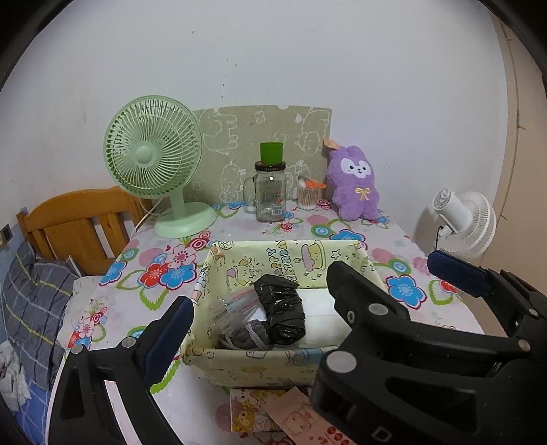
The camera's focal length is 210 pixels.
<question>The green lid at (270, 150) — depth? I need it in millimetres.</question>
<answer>425 mm</answer>
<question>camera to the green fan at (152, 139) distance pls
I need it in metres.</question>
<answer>0.293 m</answer>
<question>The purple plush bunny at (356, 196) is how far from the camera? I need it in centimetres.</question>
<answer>49.0 cm</answer>
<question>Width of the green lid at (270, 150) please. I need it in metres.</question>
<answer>0.048 m</answer>
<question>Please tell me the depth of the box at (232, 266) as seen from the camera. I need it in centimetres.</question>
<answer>27.0 cm</answer>
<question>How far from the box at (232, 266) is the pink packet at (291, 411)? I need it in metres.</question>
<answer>0.188 m</answer>
